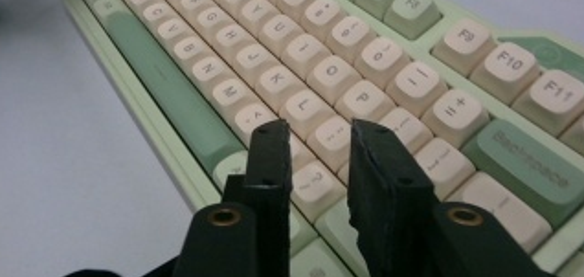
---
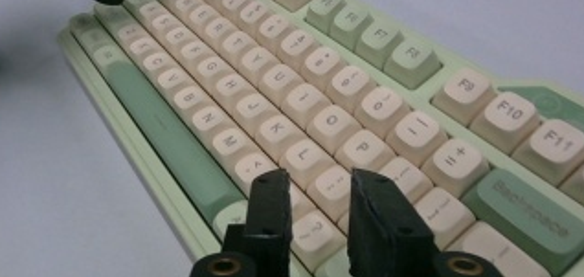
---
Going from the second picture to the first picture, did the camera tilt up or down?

Down

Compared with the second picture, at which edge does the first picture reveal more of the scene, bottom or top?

Bottom

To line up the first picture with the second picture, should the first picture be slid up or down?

Down

